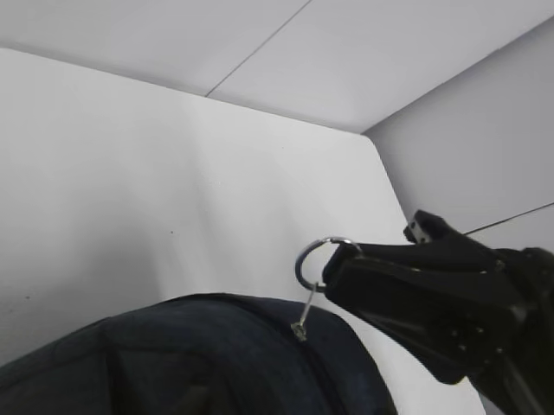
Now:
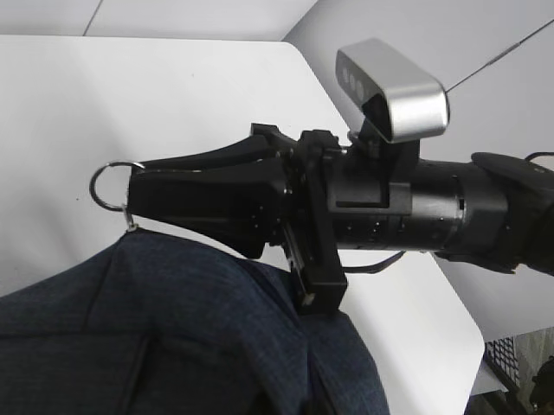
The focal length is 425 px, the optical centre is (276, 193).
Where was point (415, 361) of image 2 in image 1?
out of view
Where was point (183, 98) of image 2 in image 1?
[270, 165]
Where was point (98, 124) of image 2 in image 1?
[198, 170]
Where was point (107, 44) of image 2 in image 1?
[220, 107]
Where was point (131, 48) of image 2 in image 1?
[237, 114]
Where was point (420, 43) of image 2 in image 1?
[497, 164]
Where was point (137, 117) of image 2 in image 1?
[230, 171]
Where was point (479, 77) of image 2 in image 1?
[552, 207]
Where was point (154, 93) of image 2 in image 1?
[248, 155]
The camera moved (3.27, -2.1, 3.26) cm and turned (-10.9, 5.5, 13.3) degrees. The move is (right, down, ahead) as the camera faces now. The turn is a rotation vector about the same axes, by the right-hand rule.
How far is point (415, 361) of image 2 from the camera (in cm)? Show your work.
Same point in image 1: out of view, so can't triangulate
Depth by eye ≈ 54.0 cm
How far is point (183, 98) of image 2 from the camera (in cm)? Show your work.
Same point in image 1: (270, 165)
Lens distortion: small
Without the rotation = (270, 165) rotated by (10.9, -5.5, -13.3) degrees = (212, 89)
Shift in x = 212 - 183 = 29 px
Pixels from centre = 212 - 276 = -64 px
Depth = (focal length * move right - pixels from centre * move ahead) / shift = (425 * 3.27 - (-64) * 3.26) / 29 = (1389.75 - (-208.64)) / 29 = 1598.39 / 29 = 55.1 cm
